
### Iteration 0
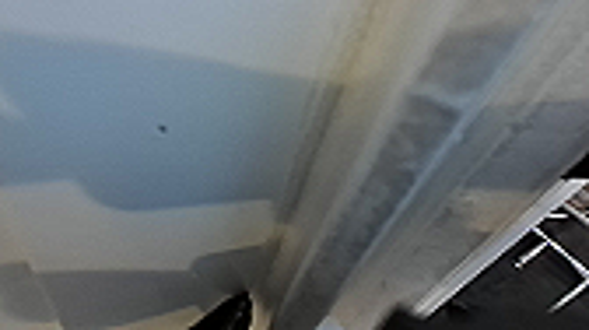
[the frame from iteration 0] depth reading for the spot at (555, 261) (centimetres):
163
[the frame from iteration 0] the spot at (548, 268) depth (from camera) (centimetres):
158

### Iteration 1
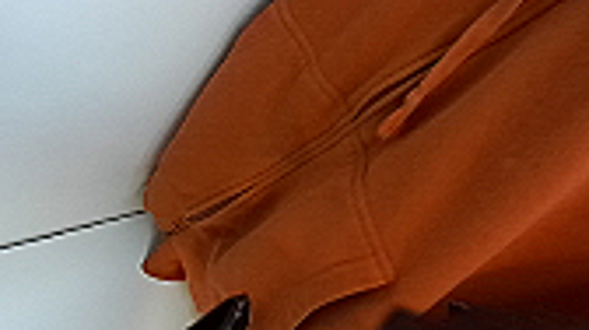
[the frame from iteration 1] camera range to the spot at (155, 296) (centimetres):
44

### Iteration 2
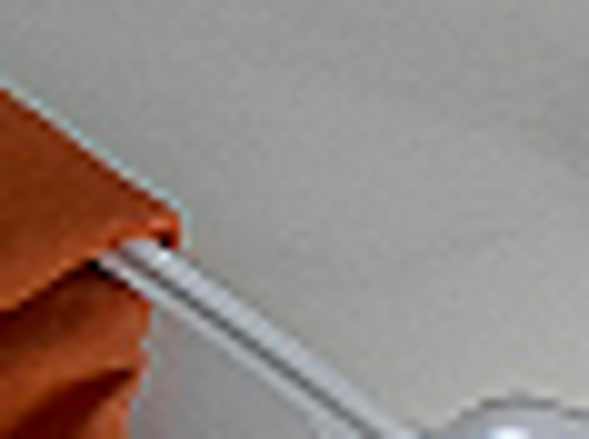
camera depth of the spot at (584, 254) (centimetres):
23
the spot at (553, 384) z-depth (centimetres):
23
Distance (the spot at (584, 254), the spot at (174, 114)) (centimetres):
11
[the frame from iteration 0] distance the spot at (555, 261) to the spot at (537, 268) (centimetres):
15
